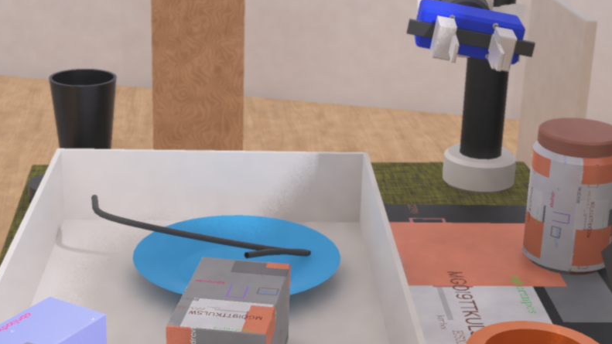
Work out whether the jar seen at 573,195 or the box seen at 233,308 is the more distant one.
the jar
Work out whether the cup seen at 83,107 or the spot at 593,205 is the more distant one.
the cup seen at 83,107
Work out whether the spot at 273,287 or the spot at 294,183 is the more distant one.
the spot at 294,183
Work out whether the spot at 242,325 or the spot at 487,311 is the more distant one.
the spot at 487,311
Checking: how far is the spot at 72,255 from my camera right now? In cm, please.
103.3 cm
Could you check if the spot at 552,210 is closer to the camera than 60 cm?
no
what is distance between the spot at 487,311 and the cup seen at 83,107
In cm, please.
48.2 cm
